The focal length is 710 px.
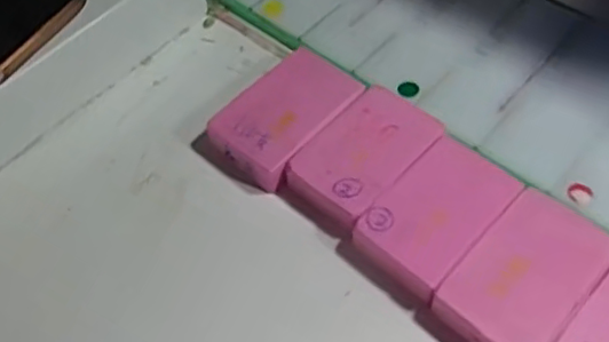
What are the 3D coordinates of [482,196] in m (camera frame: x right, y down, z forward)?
(0.077, 0.011, 0.311)

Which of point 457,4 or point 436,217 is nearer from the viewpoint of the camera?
point 436,217

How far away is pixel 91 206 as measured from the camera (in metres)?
0.334

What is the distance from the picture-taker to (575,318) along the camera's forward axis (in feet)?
0.912

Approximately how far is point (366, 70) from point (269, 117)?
65 mm

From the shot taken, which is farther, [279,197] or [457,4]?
[457,4]

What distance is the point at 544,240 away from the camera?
29.8 cm

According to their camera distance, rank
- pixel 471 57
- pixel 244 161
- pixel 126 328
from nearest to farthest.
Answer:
pixel 126 328 < pixel 244 161 < pixel 471 57

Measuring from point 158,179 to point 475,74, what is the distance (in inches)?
6.66

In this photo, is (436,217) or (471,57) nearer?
(436,217)

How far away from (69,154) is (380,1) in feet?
0.626

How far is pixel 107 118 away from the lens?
0.366 m

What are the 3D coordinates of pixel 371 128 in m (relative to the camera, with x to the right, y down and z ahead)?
(0.031, -0.020, 0.332)

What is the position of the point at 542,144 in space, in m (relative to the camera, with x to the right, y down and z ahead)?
(0.112, -0.013, 0.338)

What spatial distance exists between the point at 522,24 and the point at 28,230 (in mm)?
276

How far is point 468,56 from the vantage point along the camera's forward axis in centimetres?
37.2

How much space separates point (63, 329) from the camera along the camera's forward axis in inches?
11.98

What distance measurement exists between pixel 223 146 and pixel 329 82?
0.202ft

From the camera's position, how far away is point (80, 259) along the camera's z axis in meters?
0.319

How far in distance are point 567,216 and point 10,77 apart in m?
0.256

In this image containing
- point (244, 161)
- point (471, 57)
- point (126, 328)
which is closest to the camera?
point (126, 328)

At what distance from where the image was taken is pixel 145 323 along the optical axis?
302 millimetres

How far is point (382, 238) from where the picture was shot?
30.1cm
